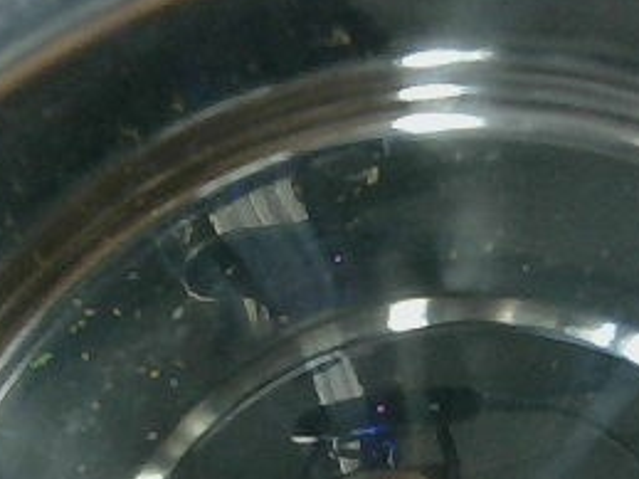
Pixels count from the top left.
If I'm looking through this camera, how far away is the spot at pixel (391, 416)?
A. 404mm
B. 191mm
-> B.
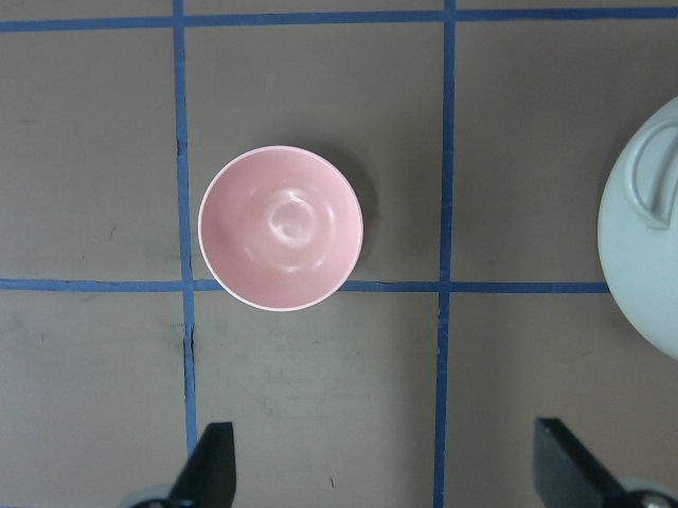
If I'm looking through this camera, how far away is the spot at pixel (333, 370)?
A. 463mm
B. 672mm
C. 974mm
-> A.
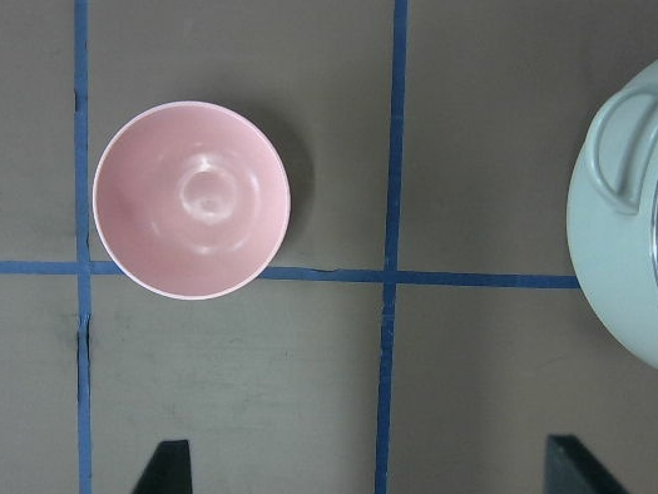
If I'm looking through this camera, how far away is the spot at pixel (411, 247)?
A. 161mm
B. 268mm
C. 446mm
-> C.
